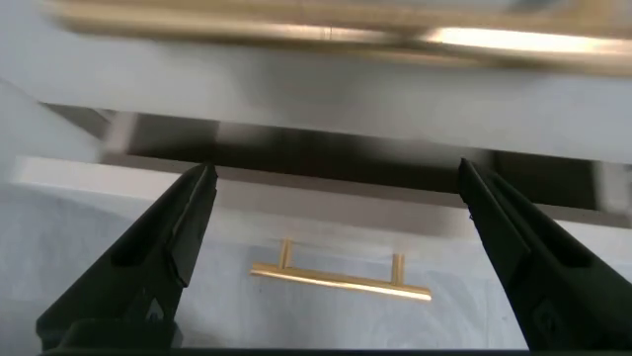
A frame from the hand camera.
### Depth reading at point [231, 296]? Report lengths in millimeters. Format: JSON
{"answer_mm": 685}

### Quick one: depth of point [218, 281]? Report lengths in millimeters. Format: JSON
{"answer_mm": 695}

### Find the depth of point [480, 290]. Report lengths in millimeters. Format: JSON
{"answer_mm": 653}

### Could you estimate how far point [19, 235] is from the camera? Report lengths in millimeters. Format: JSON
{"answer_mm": 753}

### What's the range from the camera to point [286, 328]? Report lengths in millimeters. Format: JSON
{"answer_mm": 664}

